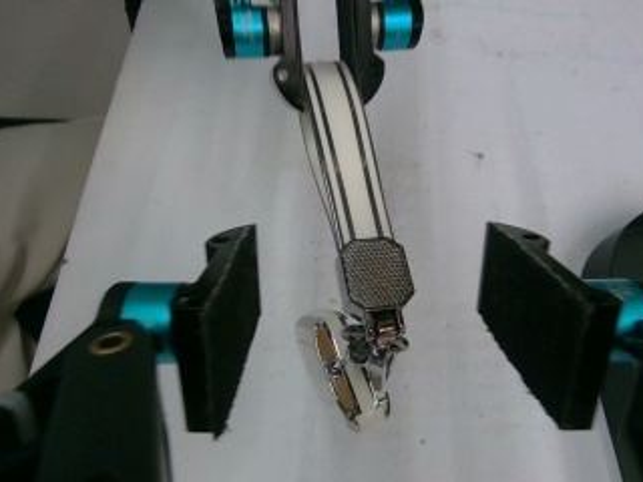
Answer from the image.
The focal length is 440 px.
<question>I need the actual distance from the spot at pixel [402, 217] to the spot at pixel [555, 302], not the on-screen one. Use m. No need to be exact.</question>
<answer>~0.20m.</answer>
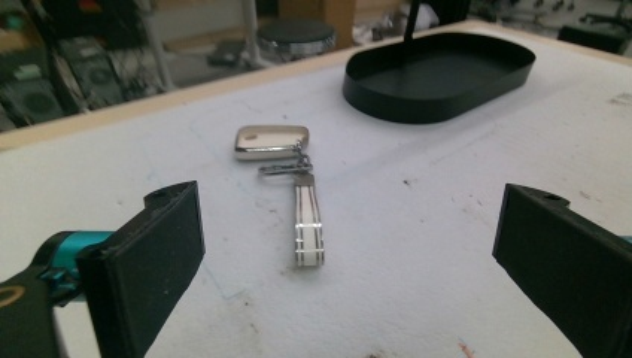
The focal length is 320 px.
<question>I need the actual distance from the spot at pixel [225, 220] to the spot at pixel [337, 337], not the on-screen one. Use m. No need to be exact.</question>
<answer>~0.12m.</answer>
